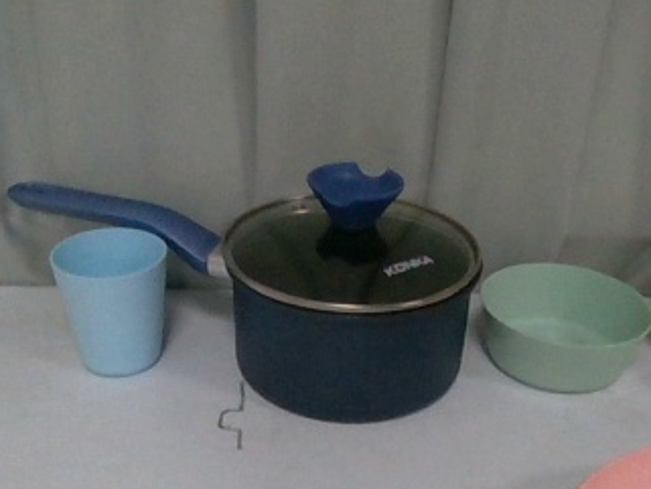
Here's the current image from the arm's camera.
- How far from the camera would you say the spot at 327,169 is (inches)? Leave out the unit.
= 20.9
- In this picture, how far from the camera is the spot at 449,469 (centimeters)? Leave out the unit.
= 47.9
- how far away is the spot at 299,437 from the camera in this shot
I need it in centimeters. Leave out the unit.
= 50.3
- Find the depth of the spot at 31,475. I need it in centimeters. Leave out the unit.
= 46.0
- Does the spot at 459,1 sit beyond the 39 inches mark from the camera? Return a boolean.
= False
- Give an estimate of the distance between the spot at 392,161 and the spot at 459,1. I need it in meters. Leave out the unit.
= 0.117
